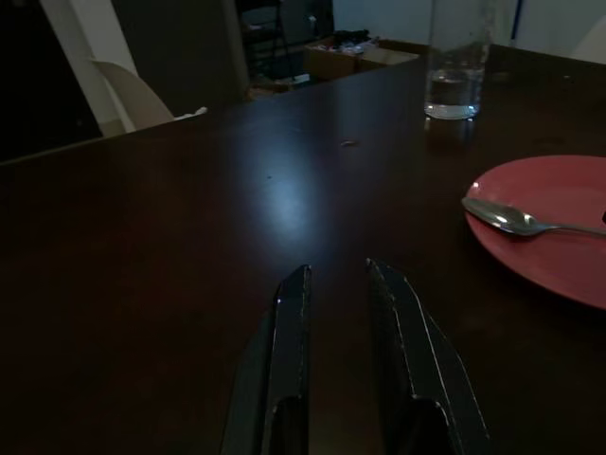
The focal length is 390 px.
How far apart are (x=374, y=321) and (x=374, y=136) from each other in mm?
444

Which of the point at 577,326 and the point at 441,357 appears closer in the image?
the point at 441,357

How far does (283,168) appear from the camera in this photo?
46.3cm

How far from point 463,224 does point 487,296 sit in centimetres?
8.5

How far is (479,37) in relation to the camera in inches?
17.97

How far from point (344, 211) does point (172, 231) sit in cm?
17.0

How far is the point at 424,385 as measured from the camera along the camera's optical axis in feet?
0.220

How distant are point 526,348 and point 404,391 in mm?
213

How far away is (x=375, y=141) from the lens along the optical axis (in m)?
0.499

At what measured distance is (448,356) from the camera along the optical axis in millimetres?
73

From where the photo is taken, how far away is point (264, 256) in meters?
0.335

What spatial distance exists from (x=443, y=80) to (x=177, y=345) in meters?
0.449

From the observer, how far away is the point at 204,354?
25.9 cm

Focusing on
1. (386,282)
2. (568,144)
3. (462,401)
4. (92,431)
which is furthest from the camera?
(568,144)

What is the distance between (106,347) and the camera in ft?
0.881

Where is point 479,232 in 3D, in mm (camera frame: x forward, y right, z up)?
(301, 136, -5)

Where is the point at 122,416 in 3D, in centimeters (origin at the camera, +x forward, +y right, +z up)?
(22.7, -10.9, -11.3)

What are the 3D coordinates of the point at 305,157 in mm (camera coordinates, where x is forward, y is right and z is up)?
(479, -1, 86)

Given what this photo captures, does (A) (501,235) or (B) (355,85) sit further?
(B) (355,85)

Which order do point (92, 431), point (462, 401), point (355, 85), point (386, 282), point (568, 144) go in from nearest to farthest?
point (462, 401) < point (386, 282) < point (92, 431) < point (568, 144) < point (355, 85)

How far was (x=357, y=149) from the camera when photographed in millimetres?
485

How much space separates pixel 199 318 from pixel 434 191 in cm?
25.5
